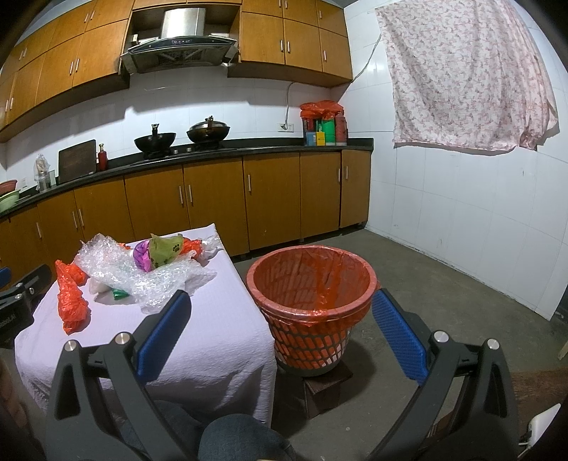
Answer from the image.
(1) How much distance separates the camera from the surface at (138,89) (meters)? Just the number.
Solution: 1.21
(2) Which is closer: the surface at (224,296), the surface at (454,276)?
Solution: surface at (224,296)
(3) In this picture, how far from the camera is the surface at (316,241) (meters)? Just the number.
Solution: 1.77
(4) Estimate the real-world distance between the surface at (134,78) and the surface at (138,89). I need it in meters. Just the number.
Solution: 0.13
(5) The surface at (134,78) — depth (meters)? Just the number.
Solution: 1.15
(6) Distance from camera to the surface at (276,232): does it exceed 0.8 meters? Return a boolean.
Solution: True
